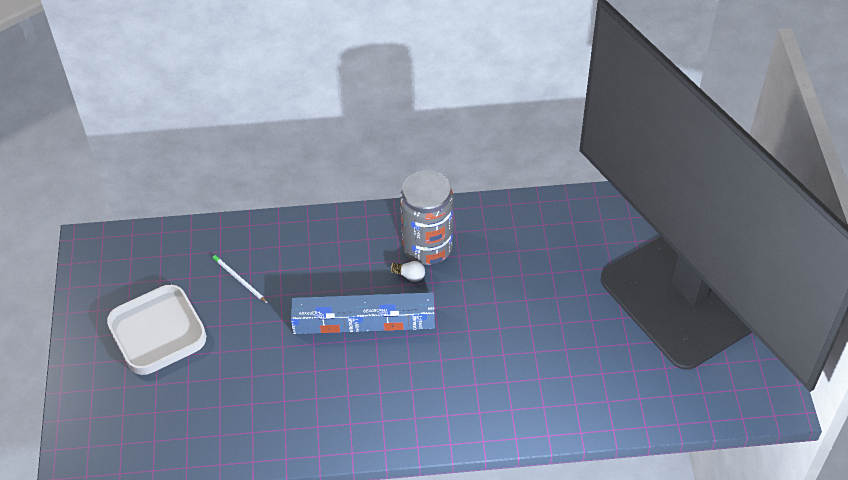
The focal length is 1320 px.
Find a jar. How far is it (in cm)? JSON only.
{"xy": [427, 217], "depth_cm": 202.6}
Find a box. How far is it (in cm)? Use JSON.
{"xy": [363, 313], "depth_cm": 202.6}
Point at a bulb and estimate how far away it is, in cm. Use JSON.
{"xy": [410, 270], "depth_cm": 209.0}
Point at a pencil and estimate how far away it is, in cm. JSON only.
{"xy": [239, 278], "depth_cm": 211.4}
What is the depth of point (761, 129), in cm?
211.6
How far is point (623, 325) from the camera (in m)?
2.058
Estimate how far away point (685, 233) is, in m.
1.960
